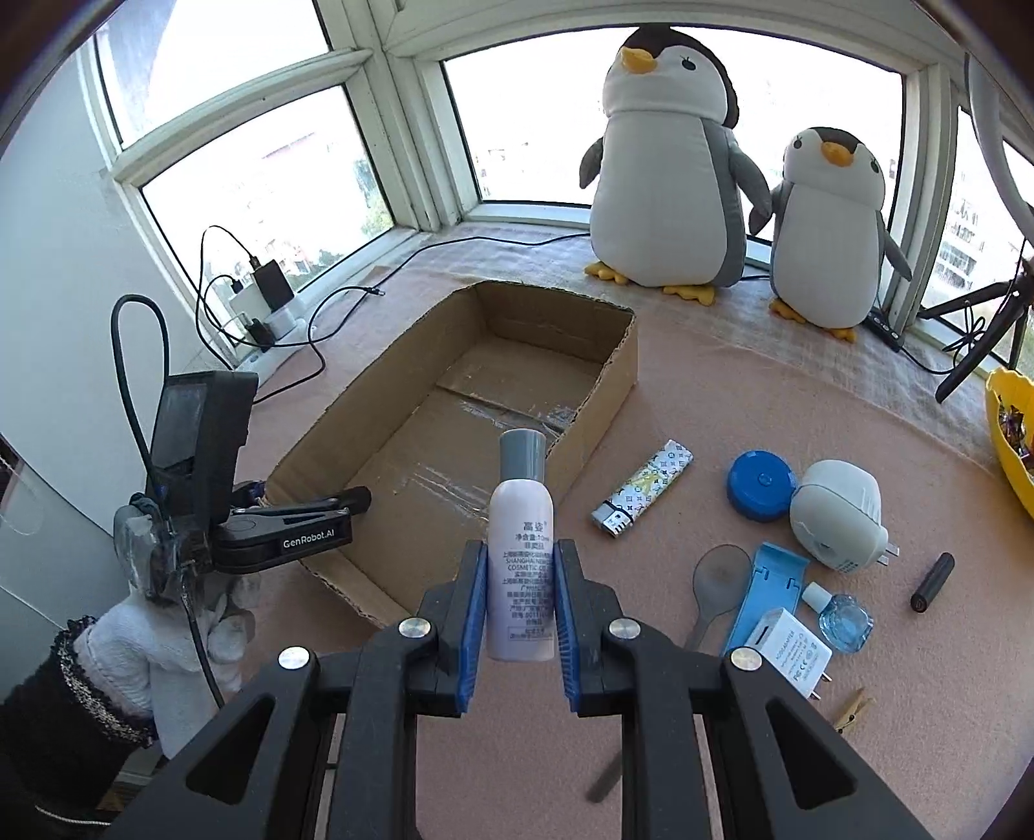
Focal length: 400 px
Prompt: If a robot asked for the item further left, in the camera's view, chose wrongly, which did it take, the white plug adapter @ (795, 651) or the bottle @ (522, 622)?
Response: the white plug adapter

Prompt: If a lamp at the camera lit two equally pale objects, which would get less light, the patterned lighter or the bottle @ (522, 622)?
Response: the patterned lighter

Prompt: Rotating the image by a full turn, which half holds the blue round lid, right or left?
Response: right

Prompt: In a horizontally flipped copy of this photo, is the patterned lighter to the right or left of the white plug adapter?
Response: right

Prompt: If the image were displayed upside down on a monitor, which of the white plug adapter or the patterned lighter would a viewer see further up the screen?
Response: the white plug adapter

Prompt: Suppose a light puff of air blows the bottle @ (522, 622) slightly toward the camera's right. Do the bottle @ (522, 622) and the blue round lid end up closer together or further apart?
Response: closer together

